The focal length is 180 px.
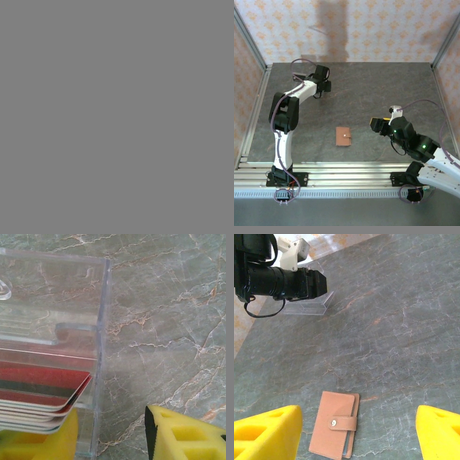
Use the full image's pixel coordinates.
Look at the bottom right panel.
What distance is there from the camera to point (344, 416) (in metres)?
0.316

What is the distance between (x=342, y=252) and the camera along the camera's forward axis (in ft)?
2.101

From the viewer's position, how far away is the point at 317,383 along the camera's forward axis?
0.411 meters

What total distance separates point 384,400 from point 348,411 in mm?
65

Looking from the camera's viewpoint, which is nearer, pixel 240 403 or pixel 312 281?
pixel 312 281

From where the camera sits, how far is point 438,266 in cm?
38.7

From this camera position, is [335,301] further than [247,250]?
Yes

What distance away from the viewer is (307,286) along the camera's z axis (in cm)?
39.3

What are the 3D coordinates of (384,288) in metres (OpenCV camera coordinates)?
(0.091, -0.144, 0.445)

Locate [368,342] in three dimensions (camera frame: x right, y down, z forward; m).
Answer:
(0.046, -0.011, 0.391)

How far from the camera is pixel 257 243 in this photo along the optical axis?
0.317 m

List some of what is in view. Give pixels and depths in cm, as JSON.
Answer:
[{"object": "brown card holder", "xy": [334, 429], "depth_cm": 31.4}]

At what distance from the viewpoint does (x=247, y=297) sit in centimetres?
33.3

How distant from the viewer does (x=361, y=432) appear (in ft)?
1.007

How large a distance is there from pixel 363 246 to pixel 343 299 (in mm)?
224

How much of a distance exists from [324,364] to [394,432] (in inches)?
8.35

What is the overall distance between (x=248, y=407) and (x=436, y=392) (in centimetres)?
46.3

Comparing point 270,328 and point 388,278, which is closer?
point 388,278
